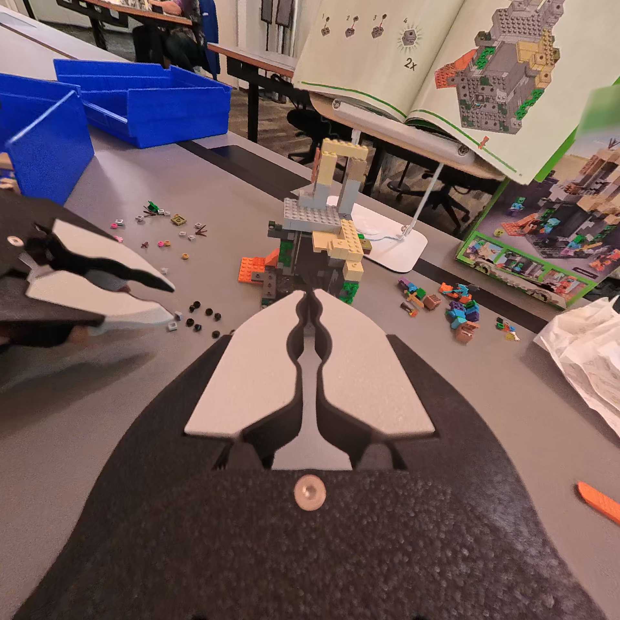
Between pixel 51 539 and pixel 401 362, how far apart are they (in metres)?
0.235

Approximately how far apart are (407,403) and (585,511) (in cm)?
30.1

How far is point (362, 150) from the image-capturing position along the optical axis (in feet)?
0.888

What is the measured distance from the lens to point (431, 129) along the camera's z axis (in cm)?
33.5

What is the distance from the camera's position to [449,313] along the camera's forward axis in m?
0.362

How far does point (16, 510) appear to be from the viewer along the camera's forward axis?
0.163 m

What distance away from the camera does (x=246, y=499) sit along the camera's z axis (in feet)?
0.159

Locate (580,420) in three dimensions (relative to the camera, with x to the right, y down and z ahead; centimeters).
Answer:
(30.1, 12.3, 29.0)

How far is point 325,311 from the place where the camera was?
0.109 m

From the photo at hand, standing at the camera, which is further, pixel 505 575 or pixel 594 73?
pixel 594 73

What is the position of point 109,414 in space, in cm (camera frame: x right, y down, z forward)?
(-16.1, 8.3, 20.8)

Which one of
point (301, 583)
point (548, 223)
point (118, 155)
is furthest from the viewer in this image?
point (118, 155)

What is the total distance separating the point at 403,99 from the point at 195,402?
1.414 ft

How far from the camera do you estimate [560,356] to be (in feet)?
1.040

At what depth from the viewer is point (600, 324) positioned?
0.373 meters

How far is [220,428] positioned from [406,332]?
1.001 ft
